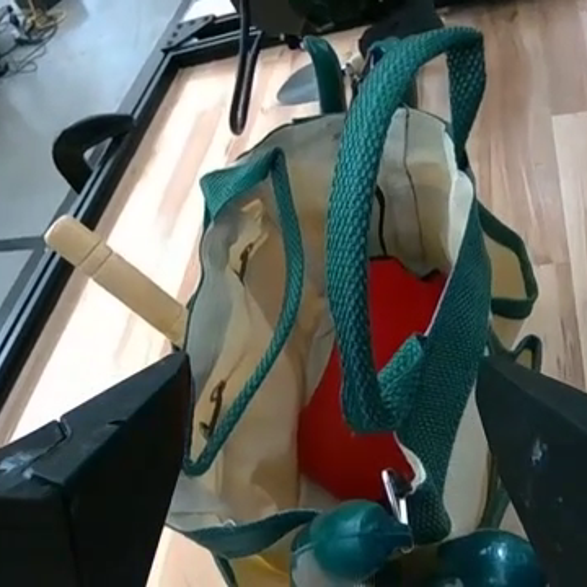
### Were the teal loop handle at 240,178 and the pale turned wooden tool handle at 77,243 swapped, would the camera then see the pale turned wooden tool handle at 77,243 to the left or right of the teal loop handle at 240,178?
right

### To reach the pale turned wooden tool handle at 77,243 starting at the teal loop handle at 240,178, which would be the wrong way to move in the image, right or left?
right

